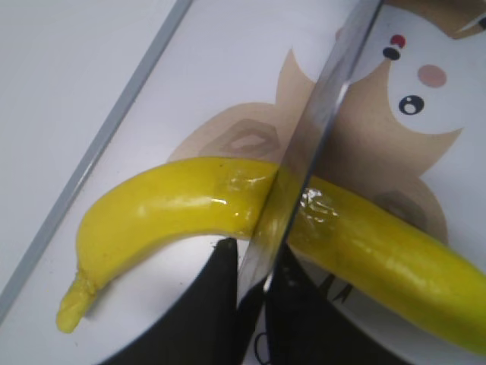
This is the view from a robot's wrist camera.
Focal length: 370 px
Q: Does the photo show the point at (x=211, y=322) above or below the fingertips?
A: Below.
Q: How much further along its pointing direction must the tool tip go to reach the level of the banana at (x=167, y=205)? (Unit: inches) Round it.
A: 1in.
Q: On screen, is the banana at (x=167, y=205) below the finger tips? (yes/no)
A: No.
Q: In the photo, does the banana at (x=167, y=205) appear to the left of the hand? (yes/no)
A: Yes.
